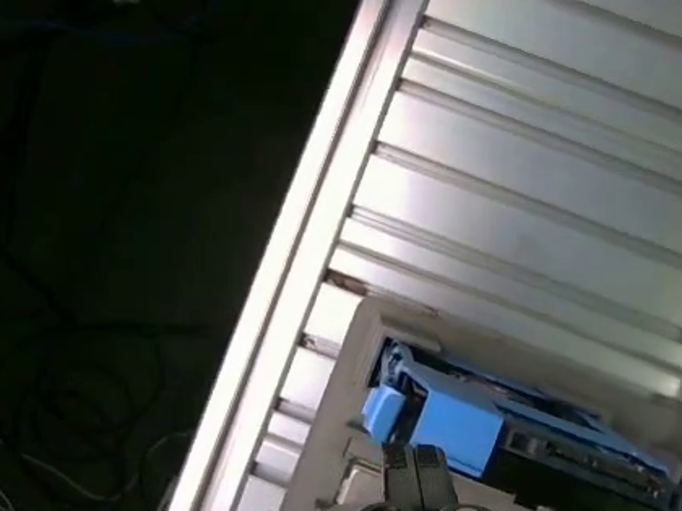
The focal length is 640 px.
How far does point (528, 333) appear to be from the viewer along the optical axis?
1.209 ft

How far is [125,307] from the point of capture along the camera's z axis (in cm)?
123.6

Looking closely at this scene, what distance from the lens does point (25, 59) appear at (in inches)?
48.51

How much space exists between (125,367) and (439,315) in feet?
3.268

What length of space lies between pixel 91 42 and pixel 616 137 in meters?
1.126

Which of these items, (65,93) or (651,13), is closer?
(651,13)

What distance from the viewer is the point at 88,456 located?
1250 mm

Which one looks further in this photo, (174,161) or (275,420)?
(174,161)

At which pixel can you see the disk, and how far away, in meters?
(578, 455), 0.216 meters

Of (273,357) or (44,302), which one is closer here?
(273,357)

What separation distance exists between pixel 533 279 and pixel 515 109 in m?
0.100

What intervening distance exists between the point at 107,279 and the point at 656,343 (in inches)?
42.20

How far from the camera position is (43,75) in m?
1.232

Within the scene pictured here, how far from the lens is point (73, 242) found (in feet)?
4.061

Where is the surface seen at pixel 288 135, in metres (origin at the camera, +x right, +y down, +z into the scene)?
(-0.099, -0.227, 1.211)

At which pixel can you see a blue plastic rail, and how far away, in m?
(440,427), 0.213 m

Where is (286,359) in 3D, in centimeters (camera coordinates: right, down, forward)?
(-3.1, 6.0, 37.7)

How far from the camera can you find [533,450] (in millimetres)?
215

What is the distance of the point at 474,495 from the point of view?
0.216 meters
